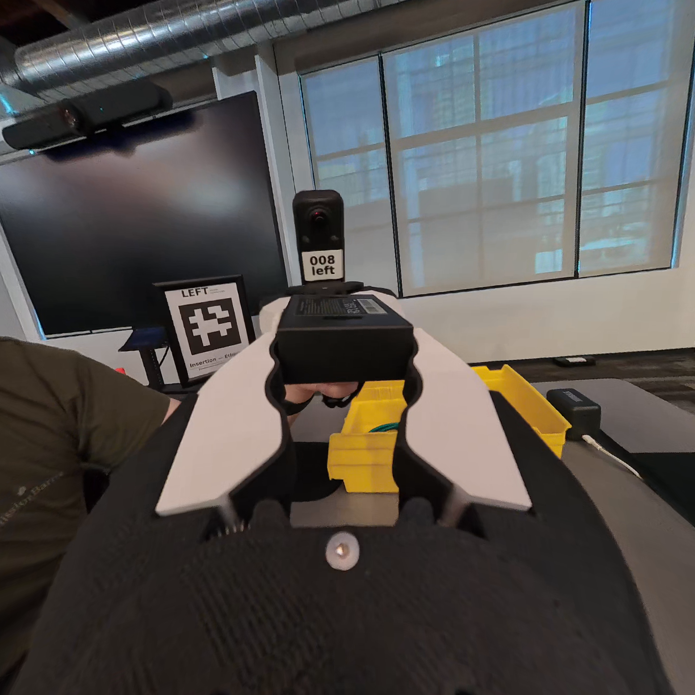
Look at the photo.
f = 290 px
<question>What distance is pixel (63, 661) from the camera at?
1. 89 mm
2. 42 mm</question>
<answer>2.</answer>
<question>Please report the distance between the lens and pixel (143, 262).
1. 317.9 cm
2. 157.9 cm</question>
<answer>2.</answer>
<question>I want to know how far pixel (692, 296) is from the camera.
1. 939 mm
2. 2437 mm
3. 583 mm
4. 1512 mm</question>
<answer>2.</answer>
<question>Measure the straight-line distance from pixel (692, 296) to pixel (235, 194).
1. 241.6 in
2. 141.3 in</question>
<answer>2.</answer>
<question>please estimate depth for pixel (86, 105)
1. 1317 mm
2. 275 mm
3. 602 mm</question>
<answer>1.</answer>
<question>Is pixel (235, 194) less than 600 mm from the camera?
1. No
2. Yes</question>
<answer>1.</answer>
